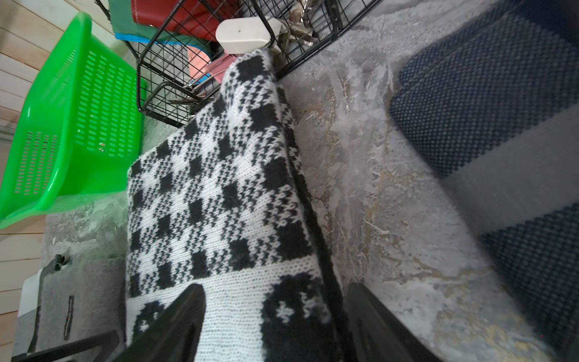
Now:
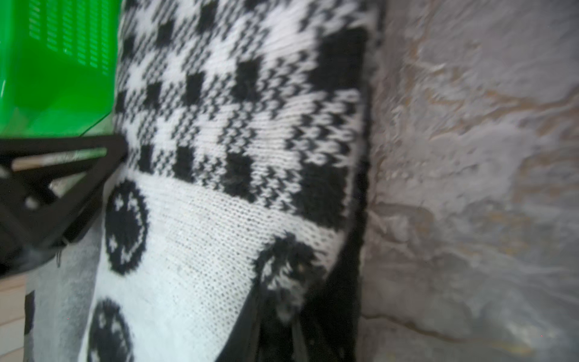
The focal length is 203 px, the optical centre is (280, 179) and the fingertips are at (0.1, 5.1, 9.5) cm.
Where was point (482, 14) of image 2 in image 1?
[409, 205]
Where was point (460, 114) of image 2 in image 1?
[400, 270]
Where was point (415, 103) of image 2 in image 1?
[371, 253]
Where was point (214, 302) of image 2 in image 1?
out of view
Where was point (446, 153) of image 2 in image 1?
[392, 295]
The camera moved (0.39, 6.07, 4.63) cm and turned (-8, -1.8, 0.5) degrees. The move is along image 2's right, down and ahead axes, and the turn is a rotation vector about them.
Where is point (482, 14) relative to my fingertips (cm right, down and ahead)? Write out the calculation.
In image 1: (409, 205)
Lens distortion: small, but non-square pixels can throw off triangulation
Depth ≈ 8.4 cm
Right of the camera ≈ 8.5 cm
Down from the camera ≈ -6.4 cm
From the fingertips = (right, down, depth) − fingertips = (8.5, -6.4, 8.4) − (0.1, 5.1, 9.5) = (8.4, -11.5, -1.1) cm
Between the fingers? no
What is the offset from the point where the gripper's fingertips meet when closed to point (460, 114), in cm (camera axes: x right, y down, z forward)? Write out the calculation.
In image 1: (400, 270)
Lens distortion: small, but non-square pixels can throw off triangulation
Depth ≈ 8.7 cm
Right of the camera ≈ 7.7 cm
Down from the camera ≈ -2.6 cm
From the fingertips = (right, down, depth) − fingertips = (7.7, -2.6, 8.7) − (0.1, 5.1, 9.5) = (7.6, -7.7, -0.8) cm
Between the fingers? no
